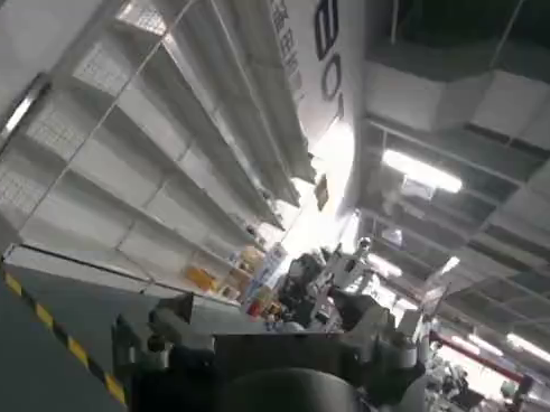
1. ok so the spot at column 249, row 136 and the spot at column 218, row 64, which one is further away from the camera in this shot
The spot at column 249, row 136.
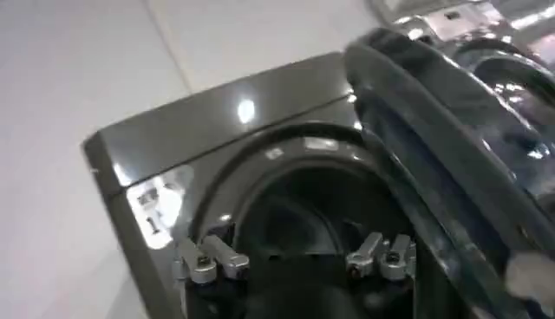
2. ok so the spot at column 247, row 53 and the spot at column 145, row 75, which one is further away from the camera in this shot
The spot at column 247, row 53.
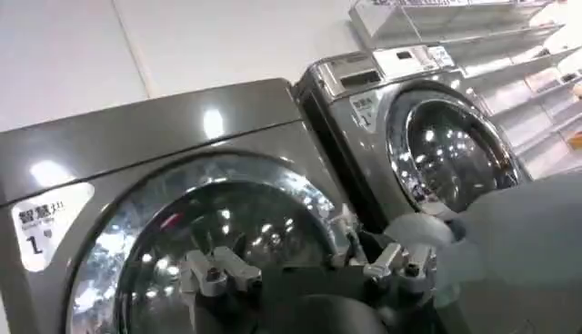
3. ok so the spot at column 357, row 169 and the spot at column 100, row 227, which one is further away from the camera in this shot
The spot at column 357, row 169.
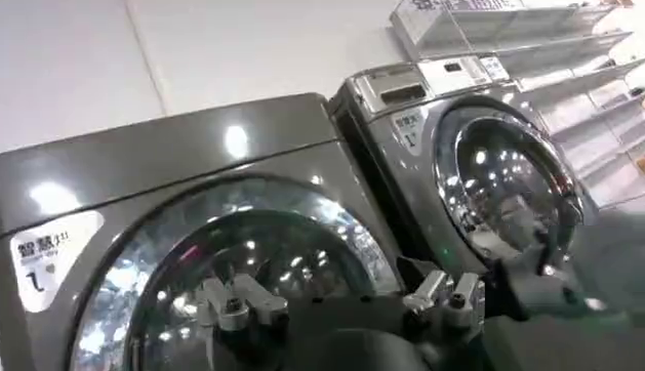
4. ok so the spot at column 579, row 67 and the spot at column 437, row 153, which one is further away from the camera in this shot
The spot at column 579, row 67.
